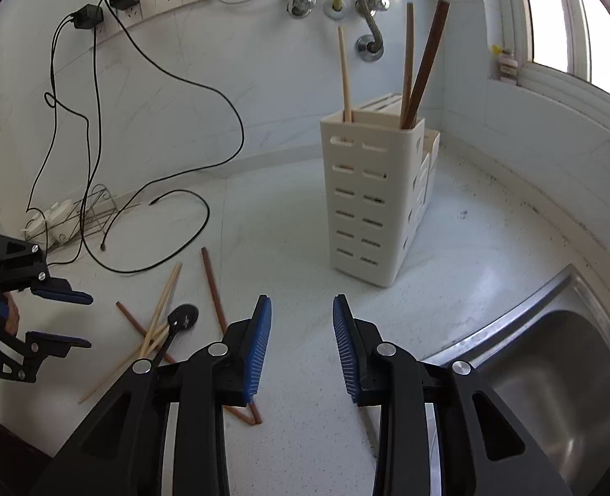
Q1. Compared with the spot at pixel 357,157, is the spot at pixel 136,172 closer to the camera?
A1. no

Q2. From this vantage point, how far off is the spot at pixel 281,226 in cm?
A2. I'd say 37.1 cm.

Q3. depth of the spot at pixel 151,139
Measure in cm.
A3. Maybe 43.7 cm.

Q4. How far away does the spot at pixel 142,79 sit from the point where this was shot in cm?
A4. Somewhere near 34.7 cm.

